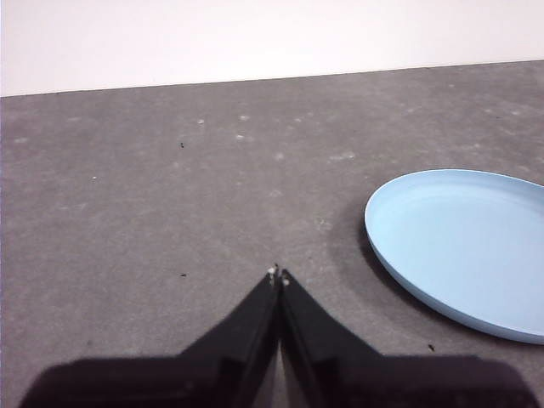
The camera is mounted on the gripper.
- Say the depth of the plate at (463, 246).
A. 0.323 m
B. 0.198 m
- A
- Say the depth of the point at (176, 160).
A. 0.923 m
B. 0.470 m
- B
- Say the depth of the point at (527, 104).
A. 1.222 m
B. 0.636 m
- B
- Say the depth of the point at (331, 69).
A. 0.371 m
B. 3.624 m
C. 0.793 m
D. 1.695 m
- C
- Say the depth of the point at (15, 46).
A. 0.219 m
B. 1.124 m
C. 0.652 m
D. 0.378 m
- C
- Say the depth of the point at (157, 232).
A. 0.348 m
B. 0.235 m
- A
